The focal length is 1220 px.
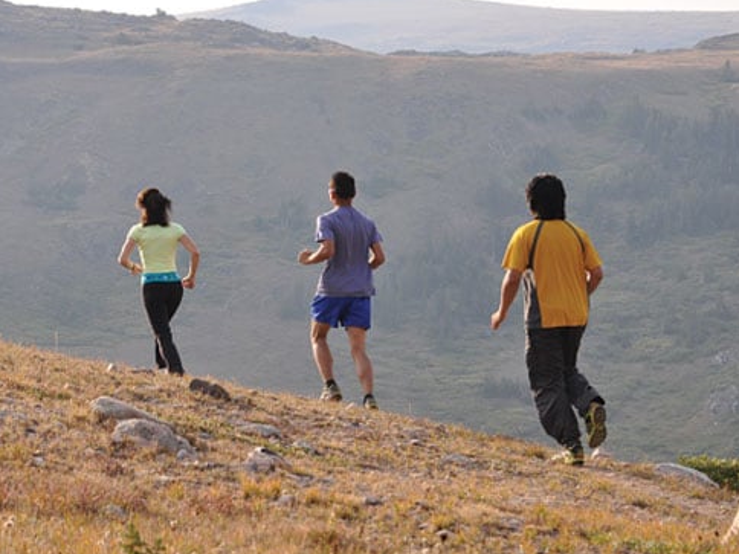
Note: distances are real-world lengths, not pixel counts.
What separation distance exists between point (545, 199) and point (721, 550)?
3.95 metres

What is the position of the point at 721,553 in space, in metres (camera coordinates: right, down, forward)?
(2.57, 2.01, 8.90)

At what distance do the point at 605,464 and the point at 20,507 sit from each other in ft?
25.9

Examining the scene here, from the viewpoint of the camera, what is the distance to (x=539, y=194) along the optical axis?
11706 mm

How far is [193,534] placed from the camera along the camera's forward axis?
7.66 m

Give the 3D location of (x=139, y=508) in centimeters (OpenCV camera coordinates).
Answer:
(-167, 169, 887)

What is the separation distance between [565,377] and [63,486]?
5239 mm

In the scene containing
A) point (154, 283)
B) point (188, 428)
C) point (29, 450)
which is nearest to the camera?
point (29, 450)

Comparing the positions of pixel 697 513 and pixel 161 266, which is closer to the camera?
pixel 697 513

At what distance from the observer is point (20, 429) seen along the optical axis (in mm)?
11112

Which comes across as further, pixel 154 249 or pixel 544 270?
pixel 154 249

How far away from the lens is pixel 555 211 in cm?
1168

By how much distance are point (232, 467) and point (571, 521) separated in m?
3.06

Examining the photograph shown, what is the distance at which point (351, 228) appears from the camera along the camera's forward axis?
1460cm

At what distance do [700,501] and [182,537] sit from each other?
7.36m

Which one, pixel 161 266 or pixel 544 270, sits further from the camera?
pixel 161 266

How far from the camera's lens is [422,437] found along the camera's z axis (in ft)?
46.7

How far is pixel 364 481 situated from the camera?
11035 millimetres

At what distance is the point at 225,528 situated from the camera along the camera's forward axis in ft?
27.3

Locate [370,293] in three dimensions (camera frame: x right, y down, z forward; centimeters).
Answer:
(1, 21, 1502)

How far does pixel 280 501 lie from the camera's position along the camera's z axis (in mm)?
9728

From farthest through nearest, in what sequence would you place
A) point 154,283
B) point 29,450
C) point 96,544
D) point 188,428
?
point 154,283 > point 188,428 > point 29,450 > point 96,544

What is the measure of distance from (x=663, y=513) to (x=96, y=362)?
8446mm
